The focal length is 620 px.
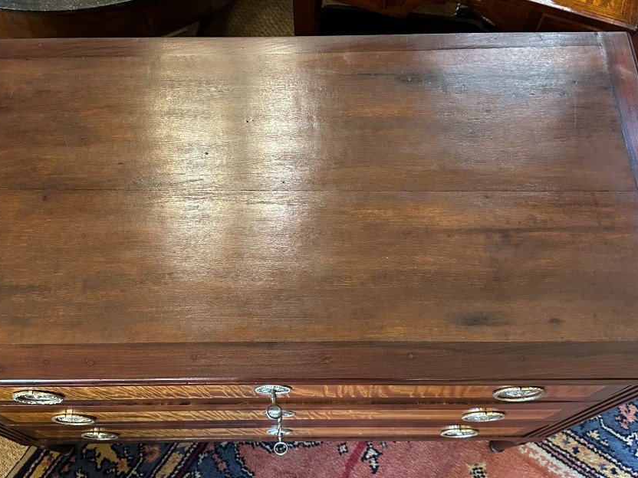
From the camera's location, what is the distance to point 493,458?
1118mm

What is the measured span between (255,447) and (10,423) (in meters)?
0.42

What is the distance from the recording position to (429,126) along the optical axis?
0.84 meters

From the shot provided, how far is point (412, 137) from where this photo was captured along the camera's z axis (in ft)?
2.73

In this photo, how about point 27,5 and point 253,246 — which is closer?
point 253,246

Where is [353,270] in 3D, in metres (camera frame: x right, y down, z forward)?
(0.04, 0.04, 0.74)

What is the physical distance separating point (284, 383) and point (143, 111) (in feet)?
1.38

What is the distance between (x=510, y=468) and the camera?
43.8 inches

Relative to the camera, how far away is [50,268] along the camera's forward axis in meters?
0.72

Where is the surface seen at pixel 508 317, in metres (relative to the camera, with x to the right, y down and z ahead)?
(0.21, 0.09, 0.72)

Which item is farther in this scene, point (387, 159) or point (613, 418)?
point (613, 418)

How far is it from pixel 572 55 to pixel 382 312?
1.59ft

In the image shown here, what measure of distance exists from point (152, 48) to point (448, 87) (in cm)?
43

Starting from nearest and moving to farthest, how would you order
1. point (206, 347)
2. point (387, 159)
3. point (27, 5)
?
point (206, 347) → point (387, 159) → point (27, 5)

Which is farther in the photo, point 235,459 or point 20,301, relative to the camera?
point 235,459

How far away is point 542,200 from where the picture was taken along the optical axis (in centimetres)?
79

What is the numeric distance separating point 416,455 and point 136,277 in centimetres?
65

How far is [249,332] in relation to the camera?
695 millimetres

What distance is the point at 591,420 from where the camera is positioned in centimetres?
115

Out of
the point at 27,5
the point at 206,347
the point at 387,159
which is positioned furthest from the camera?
the point at 27,5

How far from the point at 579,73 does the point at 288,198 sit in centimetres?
45

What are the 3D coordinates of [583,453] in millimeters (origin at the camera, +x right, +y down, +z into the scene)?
(466, 381, 1125)

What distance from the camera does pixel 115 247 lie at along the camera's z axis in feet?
2.42
